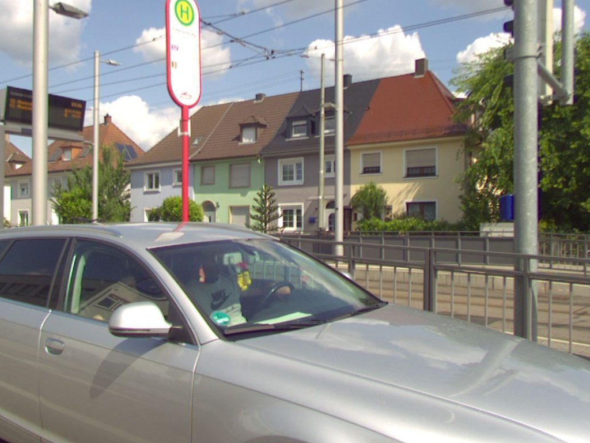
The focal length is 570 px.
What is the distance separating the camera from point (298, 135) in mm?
38416

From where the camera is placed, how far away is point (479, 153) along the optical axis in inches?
1116

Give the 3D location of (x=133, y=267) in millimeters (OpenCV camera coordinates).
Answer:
(-1124, 311, 3902)

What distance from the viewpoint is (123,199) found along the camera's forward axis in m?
45.0

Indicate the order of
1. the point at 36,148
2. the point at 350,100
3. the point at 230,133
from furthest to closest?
the point at 230,133
the point at 350,100
the point at 36,148

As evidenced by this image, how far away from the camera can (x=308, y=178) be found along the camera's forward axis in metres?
36.6

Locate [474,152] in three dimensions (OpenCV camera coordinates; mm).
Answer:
(9706, -3696, 33430)

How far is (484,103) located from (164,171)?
916 inches

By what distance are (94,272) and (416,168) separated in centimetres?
2981

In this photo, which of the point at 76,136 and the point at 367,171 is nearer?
the point at 76,136

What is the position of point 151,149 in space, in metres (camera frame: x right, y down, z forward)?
(-11.65, -5.68, 45.40)

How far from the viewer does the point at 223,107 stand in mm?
45989

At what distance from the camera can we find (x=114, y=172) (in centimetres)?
4377

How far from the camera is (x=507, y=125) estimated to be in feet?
84.4

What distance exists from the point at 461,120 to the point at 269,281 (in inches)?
1017

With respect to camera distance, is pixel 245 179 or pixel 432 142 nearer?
pixel 432 142

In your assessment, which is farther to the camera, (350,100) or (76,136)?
(350,100)

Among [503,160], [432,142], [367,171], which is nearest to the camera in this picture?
[503,160]

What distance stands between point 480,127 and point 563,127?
528 centimetres

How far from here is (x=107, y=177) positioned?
4114 centimetres

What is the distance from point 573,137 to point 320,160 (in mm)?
14701

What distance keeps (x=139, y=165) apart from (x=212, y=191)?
725cm

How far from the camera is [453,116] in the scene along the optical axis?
3339 cm
